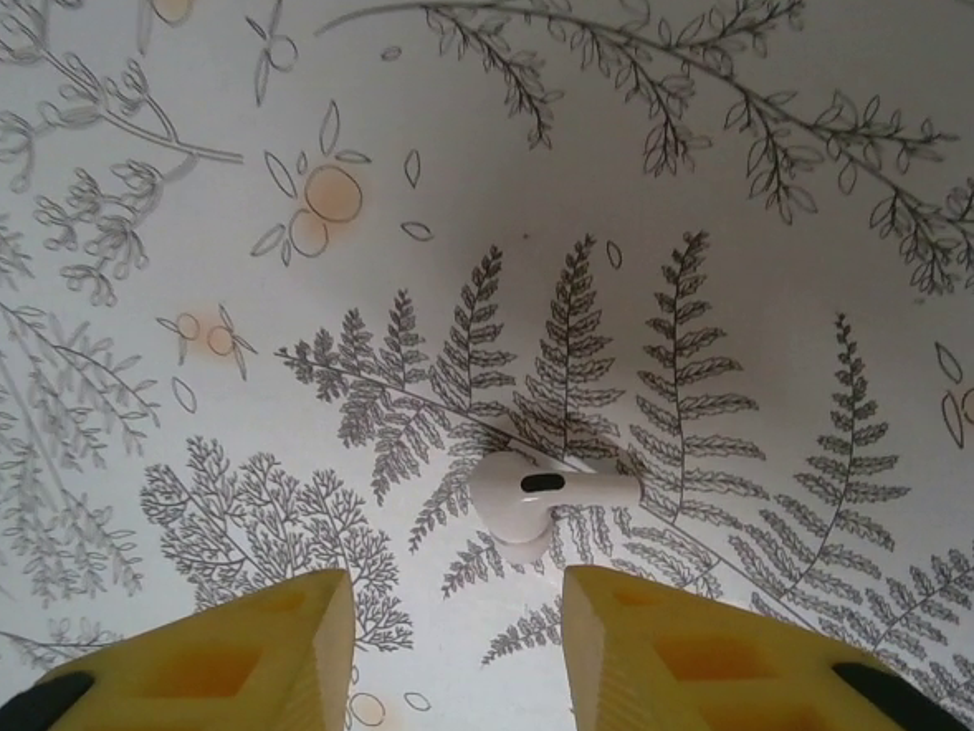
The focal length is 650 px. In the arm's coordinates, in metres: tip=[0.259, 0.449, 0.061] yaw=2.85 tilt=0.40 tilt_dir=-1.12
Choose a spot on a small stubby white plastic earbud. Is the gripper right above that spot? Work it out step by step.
Small stubby white plastic earbud: pixel (516, 493)
Spot straight below the gripper: (500, 516)
Offset right in the image ≈ 0.004 m
Offset up in the image ≈ 0.005 m
Image right, in the arm's axes = (cos(yaw), sin(yaw)) = (cos(2.85), sin(2.85)) = (-0.958, 0.287)
Image up, in the arm's axes = (-sin(yaw), cos(yaw)) = (-0.287, -0.958)
Move = offset right × image right + offset up × image up = 0.004 × (-0.958, 0.287) + 0.005 × (-0.287, -0.958) = (-0.005, -0.004) m
Goal = tip + move = (0.259, 0.449) + (-0.005, -0.004) = (0.254, 0.445) m
Distance to move = √((-0.005)² + (-0.004)²) = 0.006 m
Lined up (within 0.02 m)? 0.006 < 0.02, so yes
